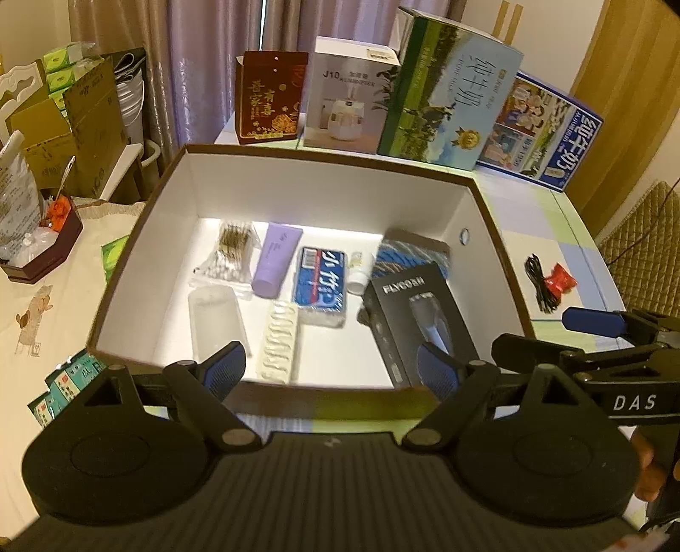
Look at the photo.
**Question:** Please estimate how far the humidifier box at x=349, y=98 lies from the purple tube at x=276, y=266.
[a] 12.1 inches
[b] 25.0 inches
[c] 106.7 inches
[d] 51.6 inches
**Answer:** a

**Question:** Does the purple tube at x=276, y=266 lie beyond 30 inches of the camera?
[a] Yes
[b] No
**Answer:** b

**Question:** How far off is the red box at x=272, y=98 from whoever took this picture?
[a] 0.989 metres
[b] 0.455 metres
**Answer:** b

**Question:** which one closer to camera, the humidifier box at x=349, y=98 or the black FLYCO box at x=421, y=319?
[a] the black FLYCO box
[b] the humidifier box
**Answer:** a

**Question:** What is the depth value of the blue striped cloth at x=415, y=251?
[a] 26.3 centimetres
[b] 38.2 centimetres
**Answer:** b

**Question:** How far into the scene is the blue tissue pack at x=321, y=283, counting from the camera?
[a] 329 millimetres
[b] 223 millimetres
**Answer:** a

